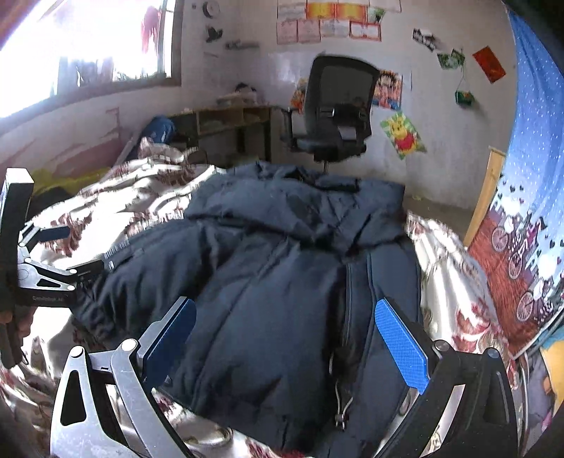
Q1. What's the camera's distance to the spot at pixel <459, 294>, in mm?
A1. 228 mm, roughly.

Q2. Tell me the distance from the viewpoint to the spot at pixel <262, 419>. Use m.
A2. 0.153 m from the camera.

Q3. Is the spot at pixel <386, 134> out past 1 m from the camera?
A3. Yes.

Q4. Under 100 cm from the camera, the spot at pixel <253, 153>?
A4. No.

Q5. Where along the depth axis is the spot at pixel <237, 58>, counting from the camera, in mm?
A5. 1541 mm, roughly.

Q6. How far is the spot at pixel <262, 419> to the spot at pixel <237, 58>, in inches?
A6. ~95.6 in

